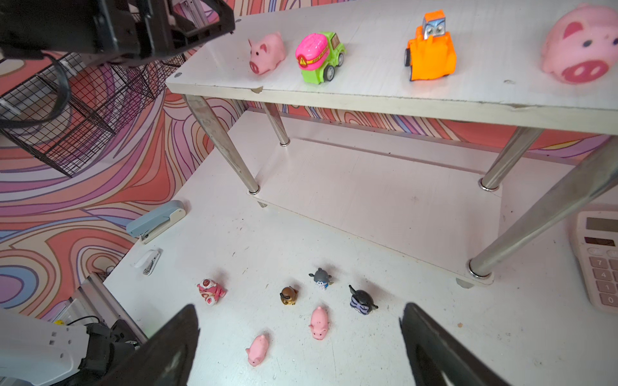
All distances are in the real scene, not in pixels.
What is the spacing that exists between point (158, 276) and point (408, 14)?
2.327ft

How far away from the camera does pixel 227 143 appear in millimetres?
431

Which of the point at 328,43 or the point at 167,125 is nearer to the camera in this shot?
the point at 328,43

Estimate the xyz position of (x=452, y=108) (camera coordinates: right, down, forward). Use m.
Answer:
(0.115, -0.058, 0.161)

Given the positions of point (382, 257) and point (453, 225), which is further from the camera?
point (382, 257)

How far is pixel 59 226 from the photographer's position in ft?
1.80

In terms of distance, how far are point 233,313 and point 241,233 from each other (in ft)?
0.58

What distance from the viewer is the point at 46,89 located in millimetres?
453

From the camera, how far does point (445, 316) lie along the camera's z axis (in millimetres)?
375

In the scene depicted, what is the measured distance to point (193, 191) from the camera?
706 millimetres

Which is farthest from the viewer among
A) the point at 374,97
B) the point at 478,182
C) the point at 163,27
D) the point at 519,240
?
the point at 478,182

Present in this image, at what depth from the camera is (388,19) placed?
26.1 centimetres

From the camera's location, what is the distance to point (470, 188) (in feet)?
1.37

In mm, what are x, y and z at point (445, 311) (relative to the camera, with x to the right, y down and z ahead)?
(259, 195, 379)

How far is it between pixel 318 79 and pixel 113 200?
70.8 centimetres

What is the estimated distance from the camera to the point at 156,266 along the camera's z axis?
0.58 meters

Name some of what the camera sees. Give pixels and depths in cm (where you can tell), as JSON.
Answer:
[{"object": "grey stapler", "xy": [155, 220], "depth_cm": 61.6}, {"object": "calculator", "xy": [598, 257]}]

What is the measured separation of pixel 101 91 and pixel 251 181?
1.399ft
